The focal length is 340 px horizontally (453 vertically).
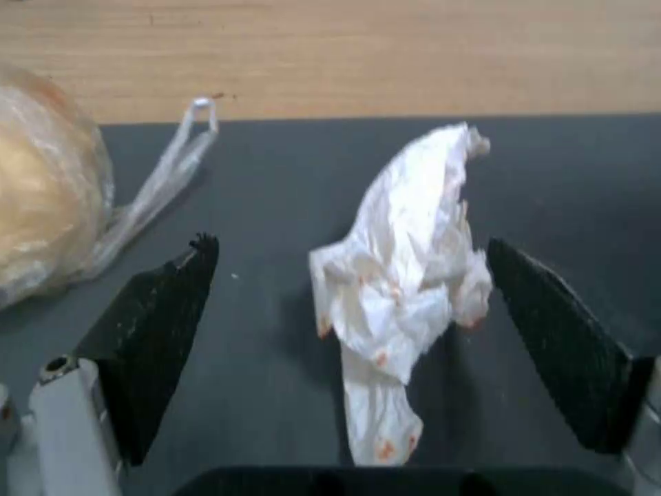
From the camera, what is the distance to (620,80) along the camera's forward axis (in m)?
0.280

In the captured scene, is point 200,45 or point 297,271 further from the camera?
point 200,45

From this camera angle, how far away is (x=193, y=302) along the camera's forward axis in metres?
0.103

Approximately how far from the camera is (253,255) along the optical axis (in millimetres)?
150

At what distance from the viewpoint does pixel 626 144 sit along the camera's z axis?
22.5 cm

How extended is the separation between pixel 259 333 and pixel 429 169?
79 millimetres

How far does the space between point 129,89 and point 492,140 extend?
0.759 feet

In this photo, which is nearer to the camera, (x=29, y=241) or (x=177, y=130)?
(x=29, y=241)

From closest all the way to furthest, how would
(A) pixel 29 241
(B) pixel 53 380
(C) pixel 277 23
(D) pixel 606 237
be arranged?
(B) pixel 53 380, (A) pixel 29 241, (D) pixel 606 237, (C) pixel 277 23

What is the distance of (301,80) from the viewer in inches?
9.21

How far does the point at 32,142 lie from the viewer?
0.114m

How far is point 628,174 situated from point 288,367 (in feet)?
0.740

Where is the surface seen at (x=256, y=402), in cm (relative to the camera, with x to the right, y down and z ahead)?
(-2.6, 4.1, 11.7)

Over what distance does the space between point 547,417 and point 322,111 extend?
0.168m

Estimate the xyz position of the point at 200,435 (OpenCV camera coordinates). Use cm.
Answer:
(-4.3, 4.7, 11.1)

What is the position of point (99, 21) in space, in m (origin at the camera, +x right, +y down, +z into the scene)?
(-0.177, -0.129, 0.256)

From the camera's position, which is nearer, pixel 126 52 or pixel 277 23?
pixel 126 52

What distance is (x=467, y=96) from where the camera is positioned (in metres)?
0.241

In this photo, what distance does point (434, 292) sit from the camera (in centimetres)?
10.7

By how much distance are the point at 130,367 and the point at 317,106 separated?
17.3 centimetres

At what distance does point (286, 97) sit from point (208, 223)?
0.095m

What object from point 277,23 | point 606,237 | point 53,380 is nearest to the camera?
point 53,380

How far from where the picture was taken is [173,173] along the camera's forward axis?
157mm
